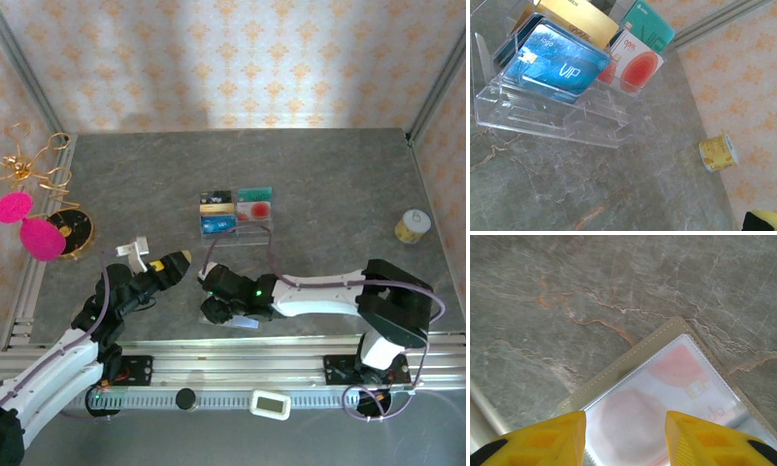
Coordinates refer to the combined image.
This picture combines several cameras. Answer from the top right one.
**Could you work out how far sideways the hand has to go to line up with the red disc @ 637,71? Measure in metres. Use signs: + is left.**
-0.037

**How far does the arm still need to advance before the fingertips are even with the gold card @ 578,12? Measure in metres.**
0.181

**From the wrist cam's point of view, where is the blue VIP card @ 554,66 relative to the gripper's aim, horizontally and vertically? Measure in metres. Positive means left and up.**
(0.041, 0.003)

**Should the end effector go left or right so it's aligned with the teal card @ 653,20?**
right

**What's the approach distance from the fingertips to the red disc @ 637,71? Measure in metres.**
0.254

**how far is the teal card @ 653,20 in front of gripper along the direction its pointing
Measure in metres.**
0.256

**Left or right of the claw is the gold card @ 578,12?**
left

